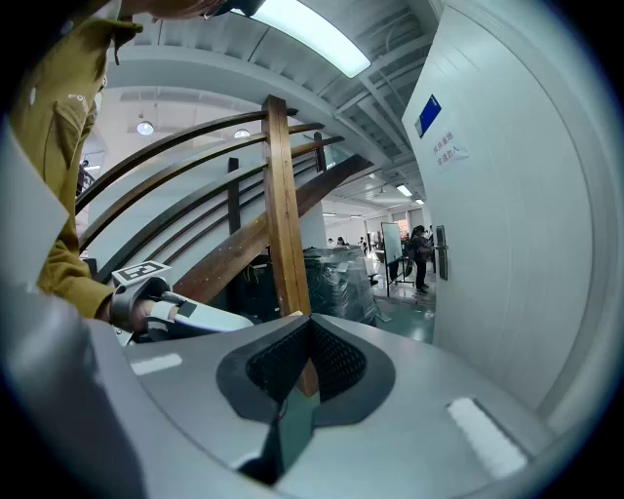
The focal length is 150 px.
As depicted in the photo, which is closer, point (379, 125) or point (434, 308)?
point (379, 125)

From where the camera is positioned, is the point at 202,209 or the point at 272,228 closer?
the point at 272,228

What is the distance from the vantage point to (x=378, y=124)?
120.1 centimetres

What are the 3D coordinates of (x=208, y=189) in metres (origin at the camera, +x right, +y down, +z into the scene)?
(-0.474, -0.249, 0.556)

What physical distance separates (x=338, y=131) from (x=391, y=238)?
2.514m

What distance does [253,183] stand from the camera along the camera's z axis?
210.6 centimetres

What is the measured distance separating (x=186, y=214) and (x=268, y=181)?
4.902ft

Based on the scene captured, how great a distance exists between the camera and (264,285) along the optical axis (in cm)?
123.5

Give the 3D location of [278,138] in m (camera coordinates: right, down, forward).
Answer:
(-0.228, -0.685, 0.817)

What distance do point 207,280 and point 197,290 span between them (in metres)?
0.072

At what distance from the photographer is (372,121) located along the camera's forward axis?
54.73 inches

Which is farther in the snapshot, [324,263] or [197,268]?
[324,263]

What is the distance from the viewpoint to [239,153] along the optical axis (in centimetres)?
189.8

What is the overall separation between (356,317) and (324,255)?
2.362 feet

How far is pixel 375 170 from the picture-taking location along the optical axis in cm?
227.5

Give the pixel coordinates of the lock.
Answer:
(440, 252)

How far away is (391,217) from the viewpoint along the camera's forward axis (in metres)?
4.608

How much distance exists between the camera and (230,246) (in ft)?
2.381
